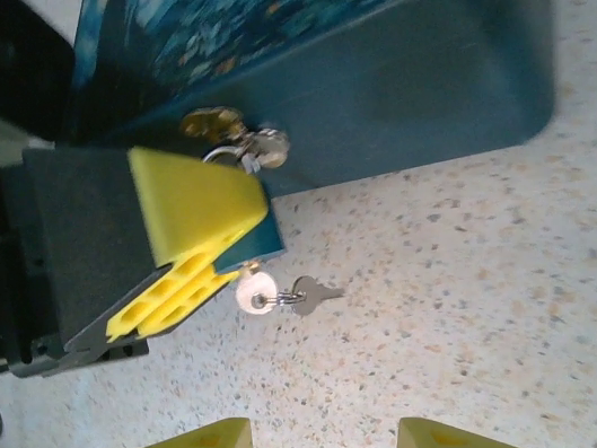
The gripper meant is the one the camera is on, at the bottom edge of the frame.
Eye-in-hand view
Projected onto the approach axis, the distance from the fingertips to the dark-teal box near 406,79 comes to 2 inches.
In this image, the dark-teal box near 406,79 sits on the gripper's right.
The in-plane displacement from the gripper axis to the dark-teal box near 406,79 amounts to 1 inch to the right and 3 inches up.
